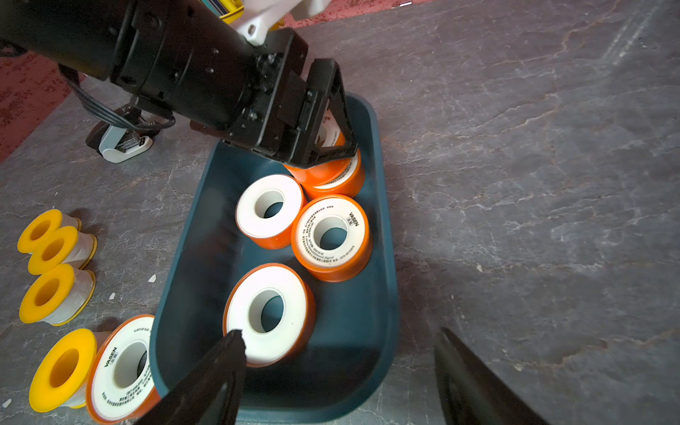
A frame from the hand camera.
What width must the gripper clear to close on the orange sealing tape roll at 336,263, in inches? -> 2.7in
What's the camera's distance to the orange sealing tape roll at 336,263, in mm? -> 194mm
